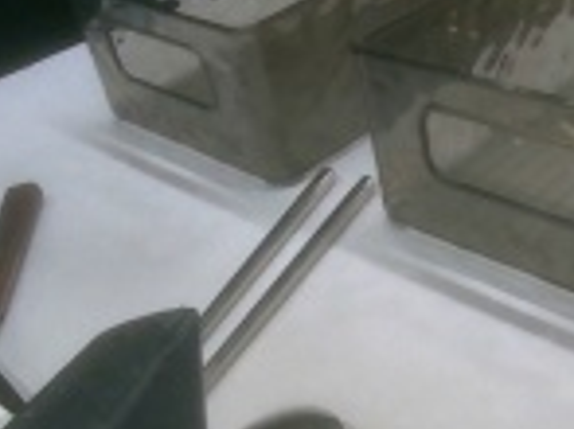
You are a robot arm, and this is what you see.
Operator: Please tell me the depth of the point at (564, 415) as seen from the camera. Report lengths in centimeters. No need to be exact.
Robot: 25
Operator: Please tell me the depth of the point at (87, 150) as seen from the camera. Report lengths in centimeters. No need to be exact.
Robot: 47
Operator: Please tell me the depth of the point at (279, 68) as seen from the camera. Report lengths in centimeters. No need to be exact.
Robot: 37
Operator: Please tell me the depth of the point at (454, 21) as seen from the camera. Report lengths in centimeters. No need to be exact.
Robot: 35
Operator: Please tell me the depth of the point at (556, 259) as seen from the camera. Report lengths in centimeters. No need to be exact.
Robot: 29
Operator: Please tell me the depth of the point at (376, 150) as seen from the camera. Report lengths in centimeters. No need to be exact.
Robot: 34
